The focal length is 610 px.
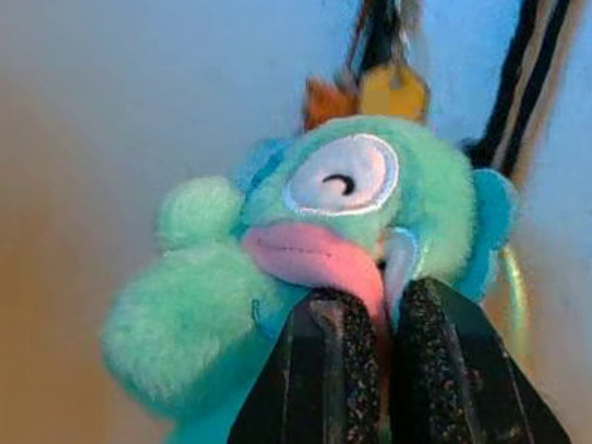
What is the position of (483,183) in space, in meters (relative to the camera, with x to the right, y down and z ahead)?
(0.035, -0.007, 0.112)

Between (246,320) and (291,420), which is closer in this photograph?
(291,420)

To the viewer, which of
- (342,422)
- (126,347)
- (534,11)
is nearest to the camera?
(342,422)

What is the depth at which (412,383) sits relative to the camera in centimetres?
8.2

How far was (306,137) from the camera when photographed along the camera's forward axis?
124 mm

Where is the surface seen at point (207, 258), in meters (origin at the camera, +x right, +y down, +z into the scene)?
(-0.016, 0.007, 0.111)

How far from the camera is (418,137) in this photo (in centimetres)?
11.6

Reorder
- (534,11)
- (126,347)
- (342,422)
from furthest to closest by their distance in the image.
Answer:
(534,11)
(126,347)
(342,422)

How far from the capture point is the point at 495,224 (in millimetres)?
108

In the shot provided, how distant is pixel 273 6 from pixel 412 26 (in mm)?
40

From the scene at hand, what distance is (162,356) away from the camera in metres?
0.10

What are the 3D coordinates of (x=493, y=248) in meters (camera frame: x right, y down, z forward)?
(0.035, 0.005, 0.107)

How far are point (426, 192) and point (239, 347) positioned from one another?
4.3 centimetres

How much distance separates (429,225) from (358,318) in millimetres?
26

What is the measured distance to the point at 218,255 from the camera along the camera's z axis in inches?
4.40

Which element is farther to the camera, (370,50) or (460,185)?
(370,50)

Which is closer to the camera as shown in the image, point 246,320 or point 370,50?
point 246,320

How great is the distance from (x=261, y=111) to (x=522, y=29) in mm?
71

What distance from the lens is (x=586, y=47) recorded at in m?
0.12

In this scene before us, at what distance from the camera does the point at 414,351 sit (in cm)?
8.5

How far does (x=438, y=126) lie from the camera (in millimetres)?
140

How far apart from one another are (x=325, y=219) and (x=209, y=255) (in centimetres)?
2.3

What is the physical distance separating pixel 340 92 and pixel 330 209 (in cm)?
5.2
